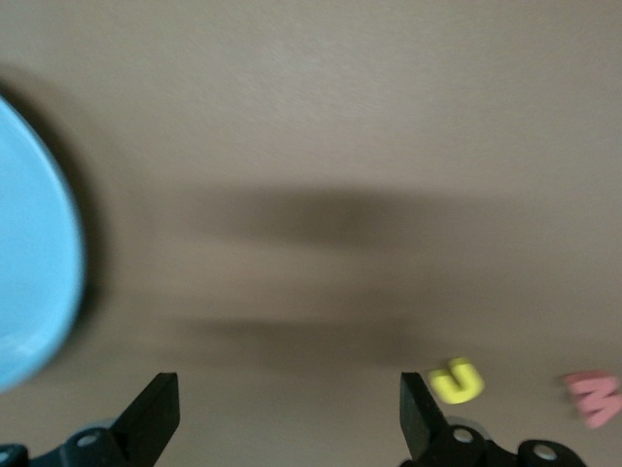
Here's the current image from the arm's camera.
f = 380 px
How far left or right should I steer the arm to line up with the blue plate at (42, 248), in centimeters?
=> 14.4 cm to the left
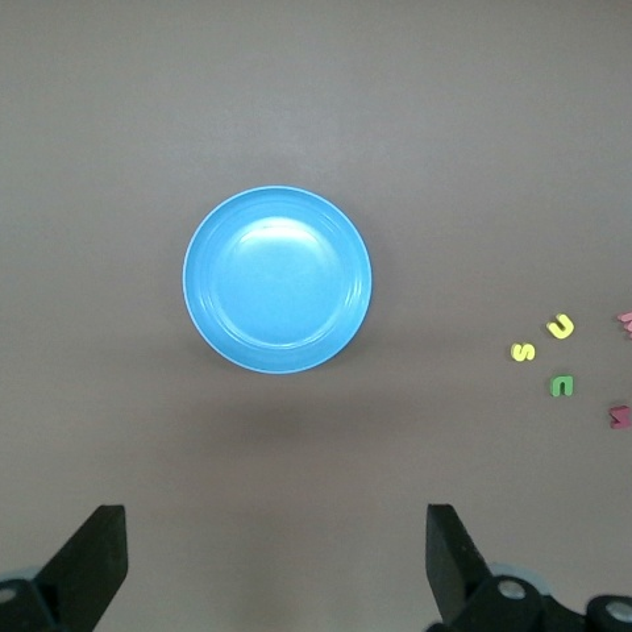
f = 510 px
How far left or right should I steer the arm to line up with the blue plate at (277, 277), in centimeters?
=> 2.6 cm to the left
